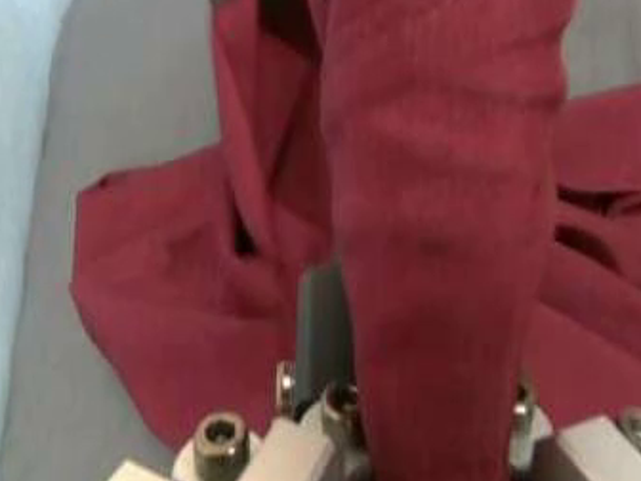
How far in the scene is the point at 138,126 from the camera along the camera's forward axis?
23.08 inches

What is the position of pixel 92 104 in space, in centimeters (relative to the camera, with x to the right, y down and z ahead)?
(-22.7, -10.2, 61.7)

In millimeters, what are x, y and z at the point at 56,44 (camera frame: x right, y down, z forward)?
(-286, -158, 669)

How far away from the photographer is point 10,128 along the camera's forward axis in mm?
579

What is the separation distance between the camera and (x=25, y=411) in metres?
0.52

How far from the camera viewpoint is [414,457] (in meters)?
0.09

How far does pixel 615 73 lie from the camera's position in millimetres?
479

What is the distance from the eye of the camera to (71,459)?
49.0 centimetres

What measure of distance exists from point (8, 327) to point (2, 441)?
0.245 feet

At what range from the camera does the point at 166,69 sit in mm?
600

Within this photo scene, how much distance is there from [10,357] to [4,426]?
0.05 meters

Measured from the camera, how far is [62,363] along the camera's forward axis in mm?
523

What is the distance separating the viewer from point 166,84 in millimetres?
593

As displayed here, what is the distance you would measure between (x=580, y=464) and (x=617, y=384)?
296 mm

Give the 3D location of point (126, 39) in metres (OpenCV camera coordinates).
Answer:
(-0.198, -0.154, 0.633)
